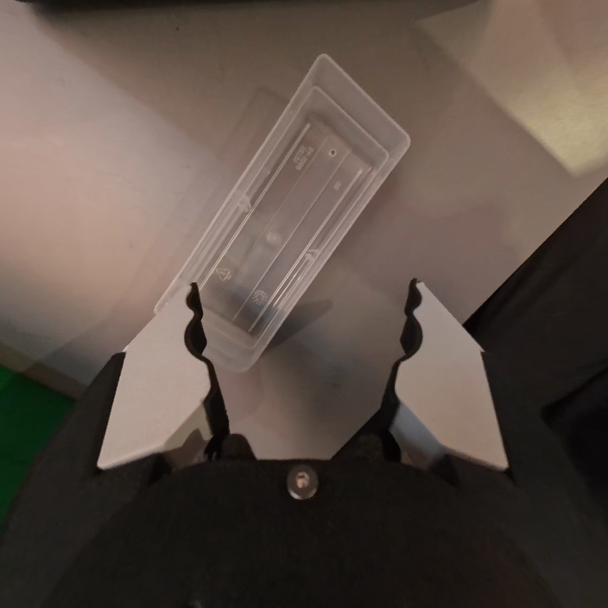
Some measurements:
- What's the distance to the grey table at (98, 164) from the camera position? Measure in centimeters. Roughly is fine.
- 14 centimeters
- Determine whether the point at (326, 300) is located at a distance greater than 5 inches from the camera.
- yes
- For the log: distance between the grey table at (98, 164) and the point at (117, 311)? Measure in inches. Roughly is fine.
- 3 inches
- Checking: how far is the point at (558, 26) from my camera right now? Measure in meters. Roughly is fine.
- 0.16 meters
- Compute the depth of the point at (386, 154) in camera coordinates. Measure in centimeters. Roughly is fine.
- 16 centimeters
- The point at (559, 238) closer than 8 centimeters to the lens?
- no
